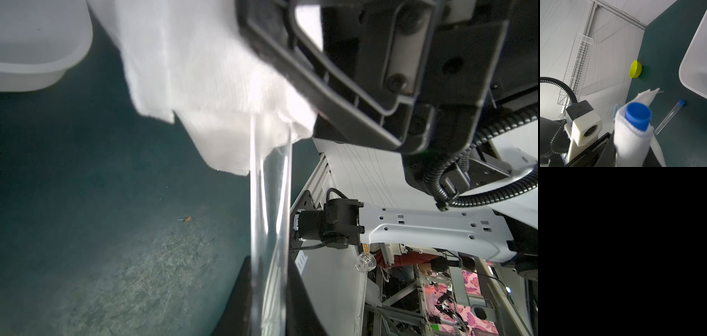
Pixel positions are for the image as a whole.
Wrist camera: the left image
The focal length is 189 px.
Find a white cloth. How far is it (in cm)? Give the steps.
Position in the image: (203, 87)
Edge pixels: (138, 112), (241, 37)
Apparent span = sqrt((241 - 138)**2 + (112 - 37)**2) = 127 px
Real span ~ 3.5 cm
Distance from the camera = focal length * real span / apparent span = 189 * 3.5 / 127 = 5.2 cm
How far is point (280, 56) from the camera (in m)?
0.049
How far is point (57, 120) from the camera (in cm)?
17.5
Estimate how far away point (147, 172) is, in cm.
22.6
